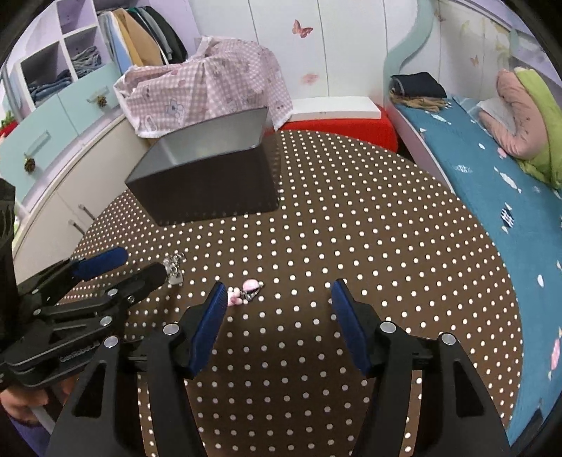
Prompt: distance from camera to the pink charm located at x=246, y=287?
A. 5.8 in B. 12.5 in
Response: A.

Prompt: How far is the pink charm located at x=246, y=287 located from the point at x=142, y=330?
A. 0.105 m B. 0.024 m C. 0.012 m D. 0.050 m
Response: A.

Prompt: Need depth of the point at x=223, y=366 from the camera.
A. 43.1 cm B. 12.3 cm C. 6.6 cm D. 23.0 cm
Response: B.

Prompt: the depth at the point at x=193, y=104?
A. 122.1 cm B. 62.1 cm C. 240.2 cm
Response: B.

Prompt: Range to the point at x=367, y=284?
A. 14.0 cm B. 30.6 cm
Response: A.

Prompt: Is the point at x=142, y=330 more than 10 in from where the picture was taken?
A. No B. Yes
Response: A.

